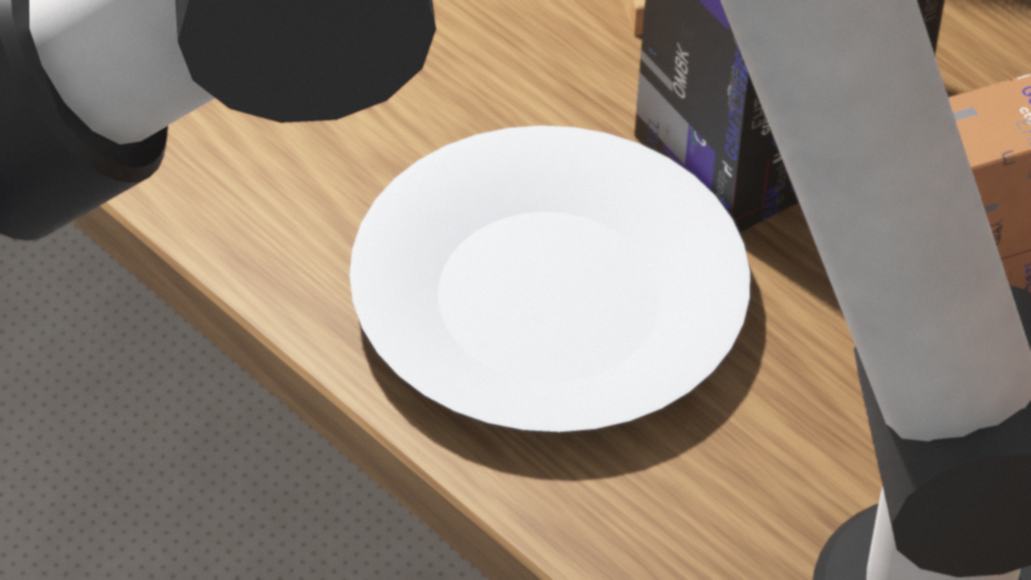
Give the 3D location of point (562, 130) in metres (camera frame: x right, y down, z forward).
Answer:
(0.018, -0.061, 1.302)

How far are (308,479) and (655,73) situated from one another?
819 mm

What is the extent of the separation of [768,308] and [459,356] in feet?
0.391

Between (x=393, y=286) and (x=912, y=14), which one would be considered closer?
(x=912, y=14)

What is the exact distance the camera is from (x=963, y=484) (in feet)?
3.416

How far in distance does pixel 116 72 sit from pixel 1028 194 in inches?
17.44

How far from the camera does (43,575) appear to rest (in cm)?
200.9

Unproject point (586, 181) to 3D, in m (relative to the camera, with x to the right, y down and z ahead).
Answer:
(0.027, -0.041, 1.294)

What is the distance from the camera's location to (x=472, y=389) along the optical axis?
1225 millimetres

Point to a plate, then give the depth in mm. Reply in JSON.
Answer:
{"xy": [549, 278], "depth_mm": 1271}

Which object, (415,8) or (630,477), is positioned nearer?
(415,8)

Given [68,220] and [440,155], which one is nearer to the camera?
[68,220]

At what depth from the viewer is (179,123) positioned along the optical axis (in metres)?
1.322

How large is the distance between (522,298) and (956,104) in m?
0.178

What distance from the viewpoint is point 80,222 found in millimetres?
1319

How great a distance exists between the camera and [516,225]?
1.287 m

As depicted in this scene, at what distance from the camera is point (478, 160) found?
50.94 inches

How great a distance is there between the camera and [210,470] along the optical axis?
206.2cm
